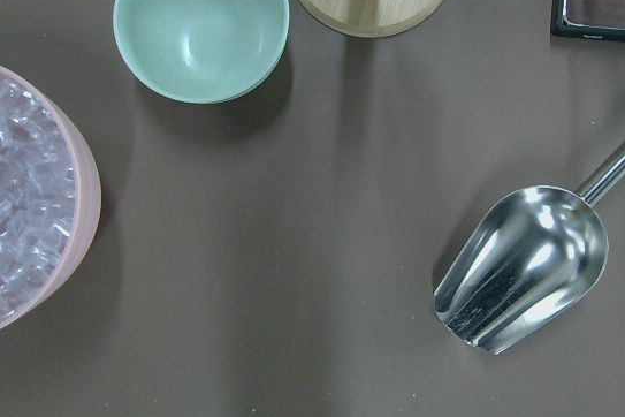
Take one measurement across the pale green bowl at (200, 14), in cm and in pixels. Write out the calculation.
True size ≈ 13.3 cm
Edge pixels: (113, 17), (288, 17)
Size in the image = 288 − 113 = 175 px
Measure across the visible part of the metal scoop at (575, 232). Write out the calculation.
True size ≈ 7.9 cm
Edge pixels: (530, 188), (605, 262)
Size in the image = √((605 − 530)² + (262 − 188)²) = 105 px
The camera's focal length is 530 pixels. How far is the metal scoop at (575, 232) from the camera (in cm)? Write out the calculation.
Distance from the camera = focal length × true size / size in the image = 530 × 7.9 / 105 = 39.9 cm
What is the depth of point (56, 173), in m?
0.390
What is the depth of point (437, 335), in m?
0.444
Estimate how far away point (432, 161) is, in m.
0.453
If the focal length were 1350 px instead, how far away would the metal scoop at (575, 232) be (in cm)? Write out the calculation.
Distance from the camera = focal length × true size / size in the image = 1350 × 7.9 / 105 = 101.6 cm
